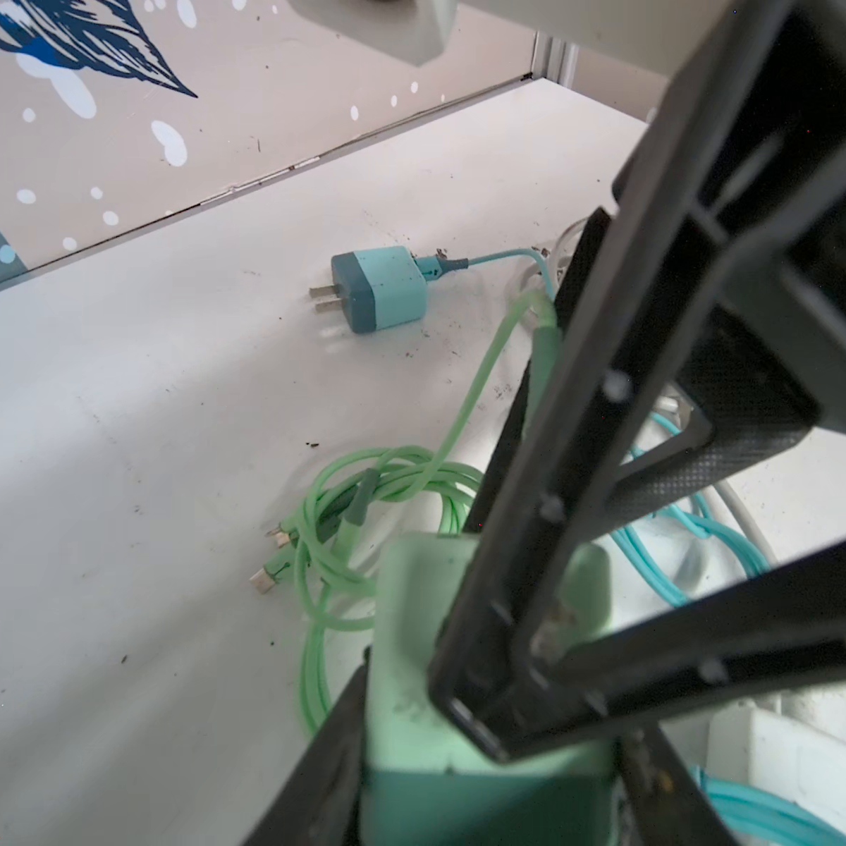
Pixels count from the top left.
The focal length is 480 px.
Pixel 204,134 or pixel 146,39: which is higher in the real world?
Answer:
It's pixel 146,39.
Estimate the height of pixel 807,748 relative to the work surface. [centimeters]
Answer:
Its height is 2.7 centimeters.
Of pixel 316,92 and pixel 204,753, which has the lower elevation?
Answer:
It's pixel 204,753.
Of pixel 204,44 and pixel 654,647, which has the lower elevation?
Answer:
Pixel 204,44 is lower.
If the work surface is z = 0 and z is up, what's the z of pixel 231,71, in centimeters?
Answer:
It's 5.1 centimeters up.
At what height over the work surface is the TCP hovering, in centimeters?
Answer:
The drop is 8.9 centimeters.
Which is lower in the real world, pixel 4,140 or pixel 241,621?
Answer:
Pixel 241,621 is lower.
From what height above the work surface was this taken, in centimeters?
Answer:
It's 19.4 centimeters up.
